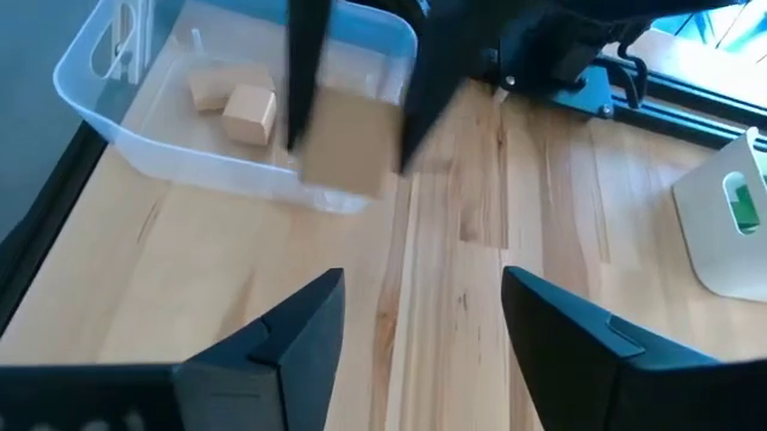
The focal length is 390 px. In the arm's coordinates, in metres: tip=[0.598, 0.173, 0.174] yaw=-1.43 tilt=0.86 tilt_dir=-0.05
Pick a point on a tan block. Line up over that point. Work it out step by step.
Tan block: pixel (352, 132)
Going straight down, the gripper lands at: (350, 360)
Offset right in the image ≈ -0.024 m
Offset up in the image ≈ 0.045 m
Image right, in the arm's axes = (cos(yaw), sin(yaw)) = (cos(-1.43), sin(-1.43)) = (0.140, -0.990)
Image up, in the arm's axes = (-sin(yaw), cos(yaw)) = (0.990, 0.140)
Move = offset right × image right + offset up × image up = -0.024 × (0.140, -0.990) + 0.045 × (0.990, 0.140) = (0.041, 0.030) m
New position = tip + move = (0.598, 0.173) + (0.041, 0.030) = (0.639, 0.203) m
Distance to move = √(0.041² + 0.030²) = 0.051 m
Lined up to begin with (within 0.02 m)? 0.051 ≥ 0.02, so no
